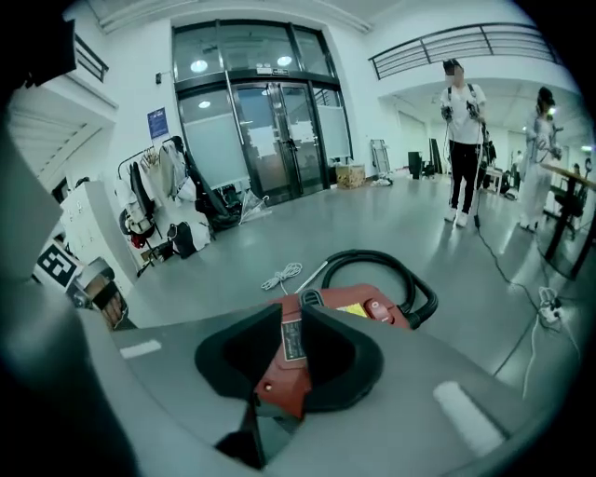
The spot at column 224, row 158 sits 2.23m from the camera.
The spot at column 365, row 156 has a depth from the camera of 3.10m.
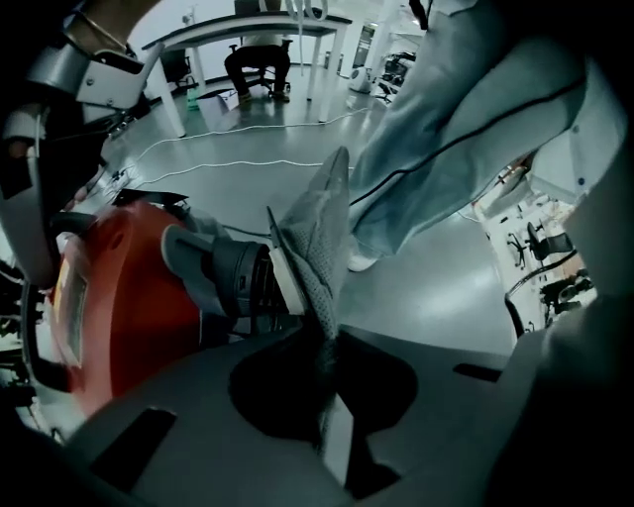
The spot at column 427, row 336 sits 0.48m from the camera.
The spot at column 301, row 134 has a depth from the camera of 0.86m.
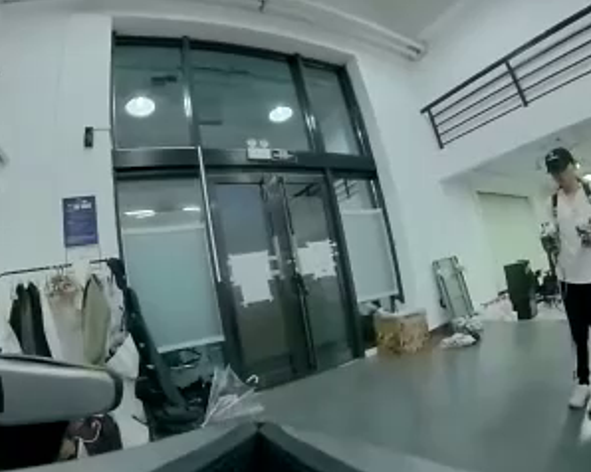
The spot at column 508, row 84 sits 3.68m from the camera.
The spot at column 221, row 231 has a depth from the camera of 3.25m.
